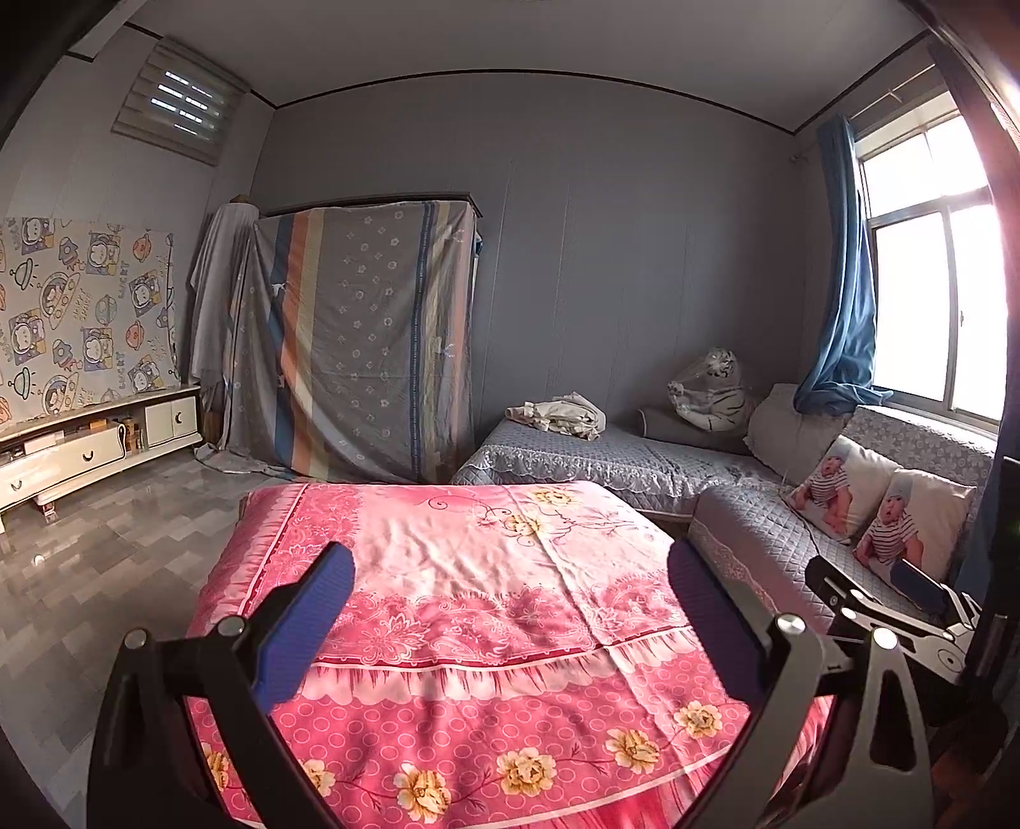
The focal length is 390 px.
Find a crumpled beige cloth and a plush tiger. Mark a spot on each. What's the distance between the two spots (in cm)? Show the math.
Crumpled beige cloth: at (565, 413), depth: about 200.3 cm
Plush tiger: at (711, 389), depth: about 212.2 cm
Difference in the image plane: about 93.7 cm
Depth difference = 212.2 - 200.3 = 11.9 cm
Total distance = sqrt(difference in the image plane^2 + depth difference^2) = sqrt(93.7^2 + 11.9^2) = 94.5 cm
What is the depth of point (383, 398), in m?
2.037
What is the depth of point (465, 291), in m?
1.978
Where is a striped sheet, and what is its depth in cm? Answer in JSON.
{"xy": [357, 337], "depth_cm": 198.8}
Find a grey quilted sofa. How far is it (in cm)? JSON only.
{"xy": [611, 453], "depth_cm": 171.9}
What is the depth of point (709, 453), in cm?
194.4
